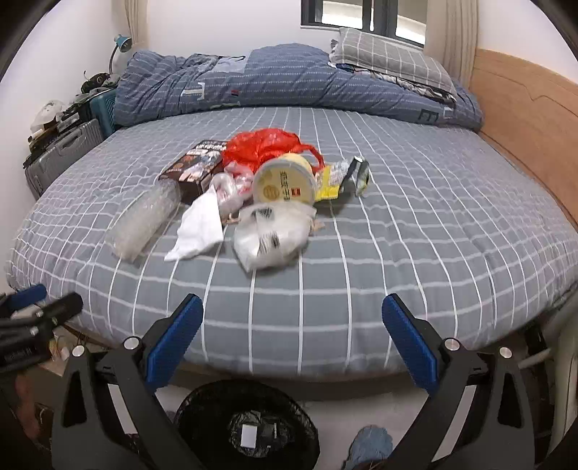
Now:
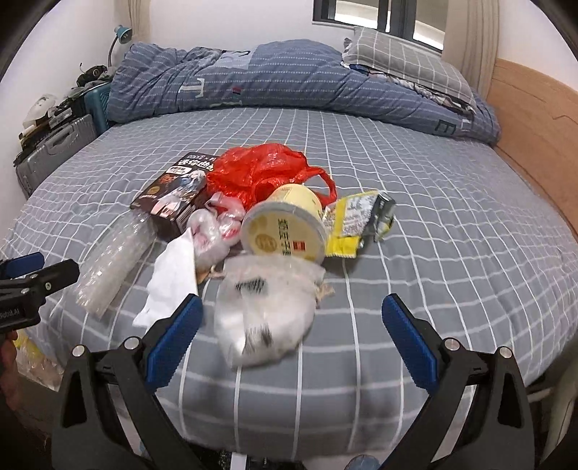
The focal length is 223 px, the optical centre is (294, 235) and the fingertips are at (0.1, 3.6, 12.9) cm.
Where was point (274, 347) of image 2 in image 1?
[281, 250]
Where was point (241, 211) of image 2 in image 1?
[251, 175]
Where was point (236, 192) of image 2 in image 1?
[246, 163]
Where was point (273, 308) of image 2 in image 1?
[279, 225]
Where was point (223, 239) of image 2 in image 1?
[239, 193]
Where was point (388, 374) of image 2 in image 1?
[373, 283]
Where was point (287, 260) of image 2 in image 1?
[287, 203]
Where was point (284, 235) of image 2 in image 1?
[285, 184]
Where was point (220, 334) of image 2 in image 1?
[239, 250]
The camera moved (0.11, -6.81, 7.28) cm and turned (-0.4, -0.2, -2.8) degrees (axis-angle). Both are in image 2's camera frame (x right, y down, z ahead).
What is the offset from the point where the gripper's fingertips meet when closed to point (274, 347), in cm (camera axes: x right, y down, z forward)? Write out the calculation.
Match in image 1: (281, 250)
Lens distortion: too large to triangulate
Estimated depth ≈ 14.5 cm
Right of the camera ≈ -1.4 cm
Down from the camera ≈ 8.0 cm
From the fingertips = (right, down, depth) - fingertips = (-1.4, 8.0, 14.5) - (0.1, 3.6, 12.9) = (-1.5, 4.4, 1.6) cm
Is that point where the fingertips would close? no
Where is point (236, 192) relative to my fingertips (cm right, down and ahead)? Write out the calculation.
Match in image 1: (246, 163)
Lens distortion: too large to triangulate
Estimated depth ≈ 26.7 cm
Right of the camera ≈ -7.2 cm
Down from the camera ≈ -5.4 cm
From the fingertips = (right, down, depth) - fingertips = (-7.2, -5.4, 26.7) - (0.1, 3.6, 12.9) = (-7.3, -9.0, 13.8) cm
Is that point where the fingertips would close? no
